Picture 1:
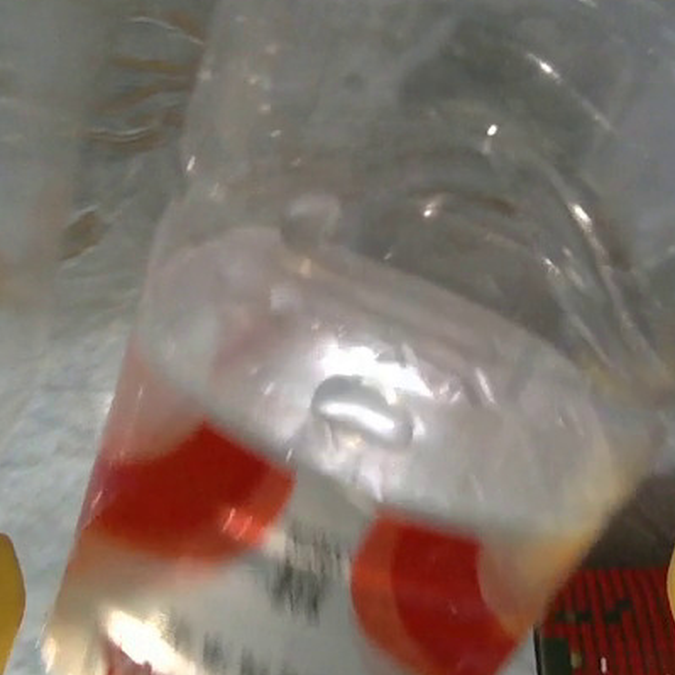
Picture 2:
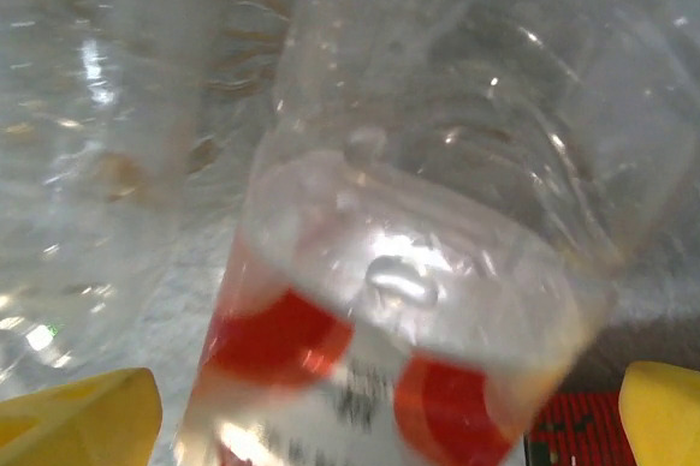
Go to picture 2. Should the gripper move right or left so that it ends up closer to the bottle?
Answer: Right.
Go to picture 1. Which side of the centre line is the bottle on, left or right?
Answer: Right.
